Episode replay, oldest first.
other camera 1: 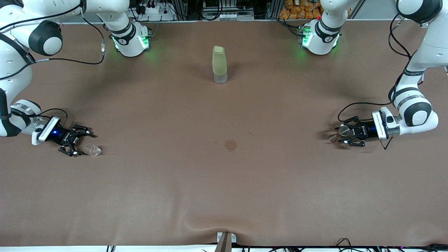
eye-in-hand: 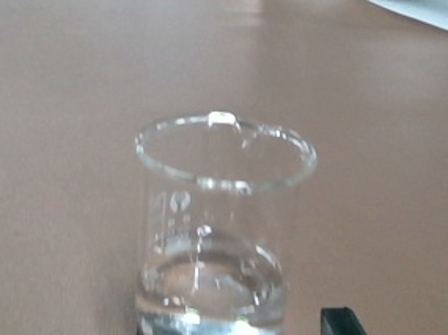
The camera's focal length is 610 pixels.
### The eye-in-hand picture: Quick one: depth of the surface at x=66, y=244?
225 mm

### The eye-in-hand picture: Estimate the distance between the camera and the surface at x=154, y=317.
186 mm

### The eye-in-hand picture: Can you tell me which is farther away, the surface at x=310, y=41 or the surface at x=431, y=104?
the surface at x=310, y=41

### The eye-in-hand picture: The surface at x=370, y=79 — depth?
452 mm

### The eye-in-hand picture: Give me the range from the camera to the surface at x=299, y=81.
433 mm

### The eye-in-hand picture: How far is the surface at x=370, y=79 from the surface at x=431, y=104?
57 mm

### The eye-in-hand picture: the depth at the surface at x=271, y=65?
466 mm

